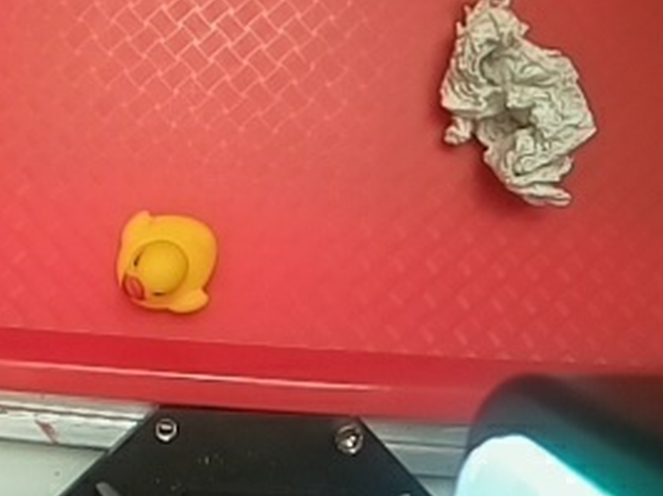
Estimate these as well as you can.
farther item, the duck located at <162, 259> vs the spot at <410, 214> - The spot at <410, 214>
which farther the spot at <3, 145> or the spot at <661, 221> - The spot at <661, 221>
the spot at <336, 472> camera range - 0.280 m
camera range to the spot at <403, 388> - 0.290 m
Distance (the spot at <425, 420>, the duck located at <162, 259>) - 0.106 m
